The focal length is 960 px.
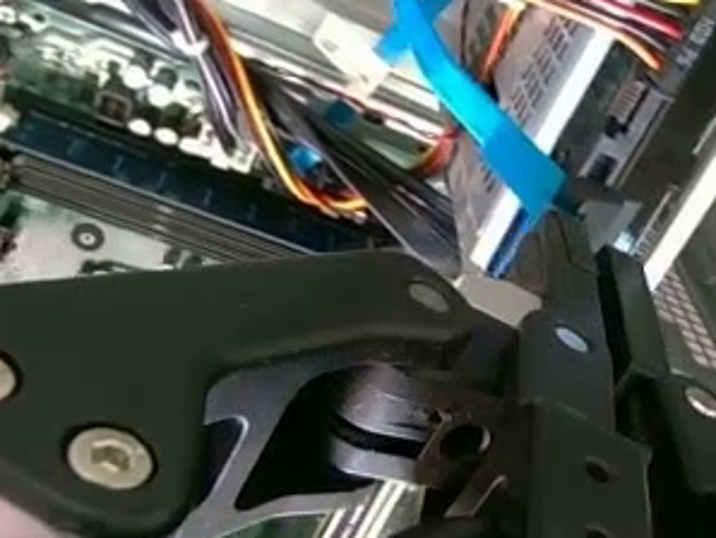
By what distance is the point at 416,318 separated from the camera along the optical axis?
0.11m

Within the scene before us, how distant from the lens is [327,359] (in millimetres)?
103

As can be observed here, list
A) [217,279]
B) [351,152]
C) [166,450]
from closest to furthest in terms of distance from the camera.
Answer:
[166,450], [217,279], [351,152]

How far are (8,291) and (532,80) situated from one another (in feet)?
0.59

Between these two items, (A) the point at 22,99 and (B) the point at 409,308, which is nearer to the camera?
(B) the point at 409,308

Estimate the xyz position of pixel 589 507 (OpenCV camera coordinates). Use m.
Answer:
(0.022, 0.022, 0.086)

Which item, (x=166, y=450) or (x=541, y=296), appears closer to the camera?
(x=166, y=450)

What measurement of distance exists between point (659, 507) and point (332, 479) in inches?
1.56

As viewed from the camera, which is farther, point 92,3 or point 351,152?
point 92,3

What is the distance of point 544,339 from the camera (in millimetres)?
126

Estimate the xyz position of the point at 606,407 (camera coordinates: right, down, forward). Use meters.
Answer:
(0.031, 0.017, 0.116)

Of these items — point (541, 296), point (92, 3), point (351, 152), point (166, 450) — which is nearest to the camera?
point (166, 450)

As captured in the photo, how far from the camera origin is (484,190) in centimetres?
25.2

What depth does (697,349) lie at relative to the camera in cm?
27.4

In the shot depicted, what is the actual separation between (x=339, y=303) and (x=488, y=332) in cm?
2.8

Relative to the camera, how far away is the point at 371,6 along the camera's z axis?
35.5cm

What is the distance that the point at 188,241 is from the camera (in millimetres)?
375

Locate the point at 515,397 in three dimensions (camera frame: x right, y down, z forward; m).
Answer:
(0.019, 0.015, 0.112)

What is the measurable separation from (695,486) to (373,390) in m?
0.04

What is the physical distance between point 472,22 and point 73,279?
0.23 metres

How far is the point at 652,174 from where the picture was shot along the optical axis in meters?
0.22

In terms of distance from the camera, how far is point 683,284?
31.2cm
